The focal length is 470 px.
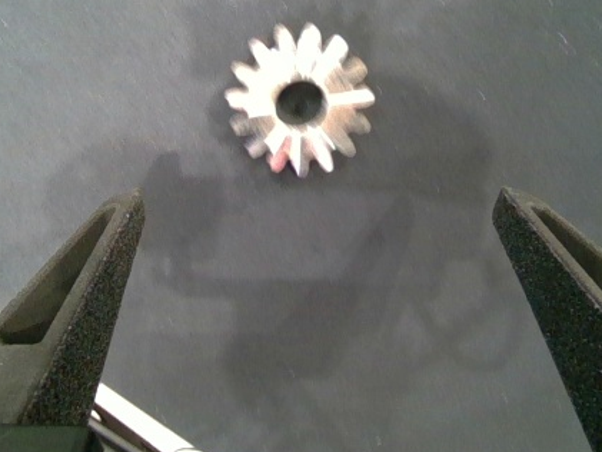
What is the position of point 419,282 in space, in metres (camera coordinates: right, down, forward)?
(0.046, 0.022, 0.185)

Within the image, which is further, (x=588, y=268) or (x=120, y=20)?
(x=120, y=20)

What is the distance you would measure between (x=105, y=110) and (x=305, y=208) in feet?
0.258

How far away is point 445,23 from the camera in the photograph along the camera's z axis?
0.146 m

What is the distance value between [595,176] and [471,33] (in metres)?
0.068

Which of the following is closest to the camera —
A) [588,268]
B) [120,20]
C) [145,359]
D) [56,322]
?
[56,322]

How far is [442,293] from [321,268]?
0.050 metres

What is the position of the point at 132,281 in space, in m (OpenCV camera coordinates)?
(-0.069, 0.022, 0.186)

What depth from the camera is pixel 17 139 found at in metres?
0.162

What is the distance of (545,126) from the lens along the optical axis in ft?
0.523

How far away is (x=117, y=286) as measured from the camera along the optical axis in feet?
0.349

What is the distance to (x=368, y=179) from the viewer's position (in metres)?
0.168

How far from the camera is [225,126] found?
16.0 centimetres

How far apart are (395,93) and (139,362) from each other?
155 mm

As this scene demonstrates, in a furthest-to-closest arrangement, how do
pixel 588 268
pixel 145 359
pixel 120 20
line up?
pixel 145 359 > pixel 120 20 > pixel 588 268

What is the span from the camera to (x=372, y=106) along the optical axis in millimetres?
157

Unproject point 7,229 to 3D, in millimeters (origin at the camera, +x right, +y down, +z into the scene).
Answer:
(-116, 1, 177)

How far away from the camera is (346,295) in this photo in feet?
0.616

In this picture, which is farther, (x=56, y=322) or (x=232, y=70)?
(x=232, y=70)

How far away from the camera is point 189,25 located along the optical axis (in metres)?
0.146

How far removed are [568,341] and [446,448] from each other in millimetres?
152

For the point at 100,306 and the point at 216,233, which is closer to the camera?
the point at 100,306

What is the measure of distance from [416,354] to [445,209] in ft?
0.218
